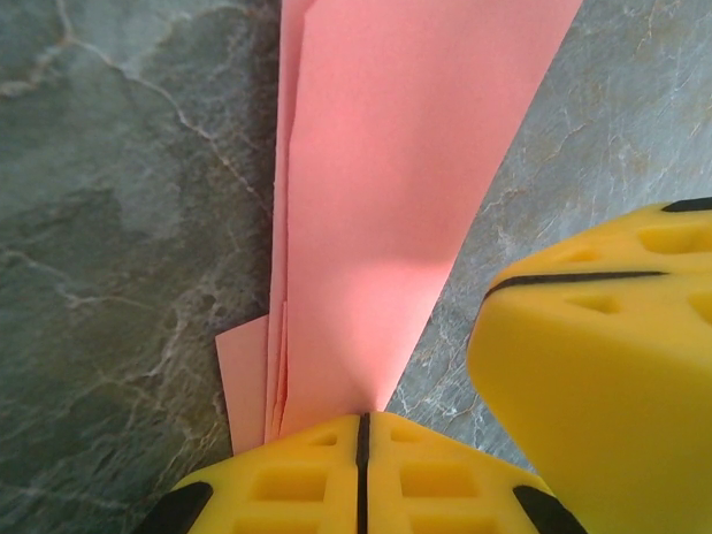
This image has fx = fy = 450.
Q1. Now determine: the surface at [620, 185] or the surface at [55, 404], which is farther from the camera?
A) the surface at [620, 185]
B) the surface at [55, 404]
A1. A

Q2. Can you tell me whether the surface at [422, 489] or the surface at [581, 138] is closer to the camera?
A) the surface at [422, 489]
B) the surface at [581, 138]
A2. A

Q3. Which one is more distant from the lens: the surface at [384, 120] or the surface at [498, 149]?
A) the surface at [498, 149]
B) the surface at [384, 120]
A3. A

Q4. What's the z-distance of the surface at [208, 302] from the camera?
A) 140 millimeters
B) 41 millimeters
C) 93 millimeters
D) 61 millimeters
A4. D

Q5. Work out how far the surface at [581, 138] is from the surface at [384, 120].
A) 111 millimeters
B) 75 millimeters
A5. B

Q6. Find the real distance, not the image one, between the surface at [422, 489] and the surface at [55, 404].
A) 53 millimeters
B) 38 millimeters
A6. A

